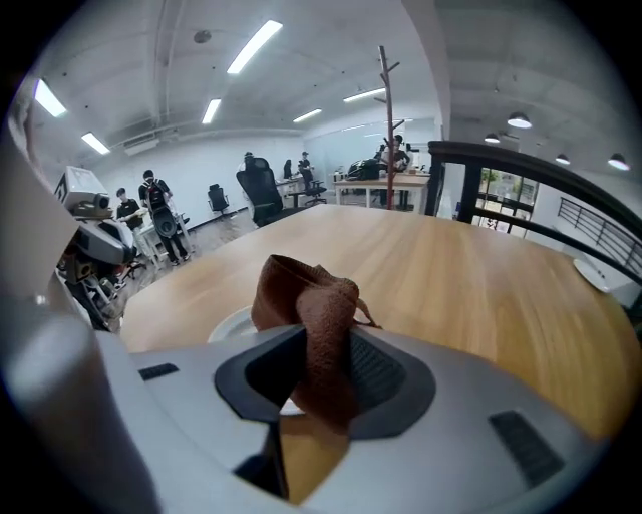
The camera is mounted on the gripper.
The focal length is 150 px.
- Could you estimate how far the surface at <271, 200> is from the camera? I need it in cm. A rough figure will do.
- Its depth is about 170 centimetres.
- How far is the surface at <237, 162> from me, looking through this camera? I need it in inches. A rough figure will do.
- It's about 176 inches away.
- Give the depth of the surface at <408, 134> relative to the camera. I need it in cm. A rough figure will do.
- It's 368 centimetres away.
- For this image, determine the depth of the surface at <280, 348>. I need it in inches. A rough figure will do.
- 3 inches, roughly.
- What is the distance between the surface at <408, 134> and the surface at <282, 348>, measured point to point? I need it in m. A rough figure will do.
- About 5.89 metres.
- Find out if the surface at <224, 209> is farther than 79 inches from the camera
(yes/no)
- Yes
